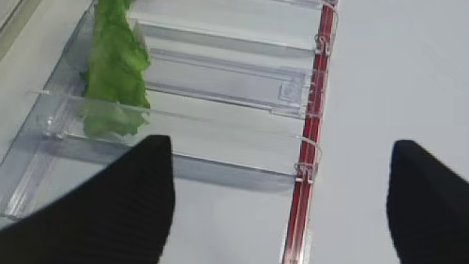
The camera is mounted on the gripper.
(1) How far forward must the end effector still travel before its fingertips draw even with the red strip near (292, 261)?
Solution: About 3.9 inches along the axis.
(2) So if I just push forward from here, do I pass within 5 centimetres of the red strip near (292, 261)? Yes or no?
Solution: No
